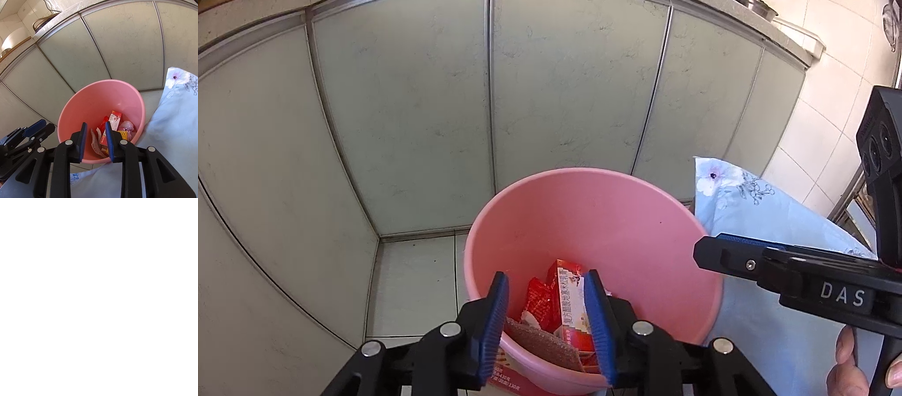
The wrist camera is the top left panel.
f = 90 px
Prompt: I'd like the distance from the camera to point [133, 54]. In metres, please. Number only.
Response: 0.490

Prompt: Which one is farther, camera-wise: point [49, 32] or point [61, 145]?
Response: point [49, 32]

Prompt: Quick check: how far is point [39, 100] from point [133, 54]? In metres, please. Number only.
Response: 0.654

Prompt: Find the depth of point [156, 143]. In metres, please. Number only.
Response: 0.126

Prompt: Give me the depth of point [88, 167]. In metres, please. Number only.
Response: 0.539

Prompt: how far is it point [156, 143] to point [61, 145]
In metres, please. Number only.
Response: 0.149

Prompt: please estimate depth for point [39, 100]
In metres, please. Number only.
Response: 0.514

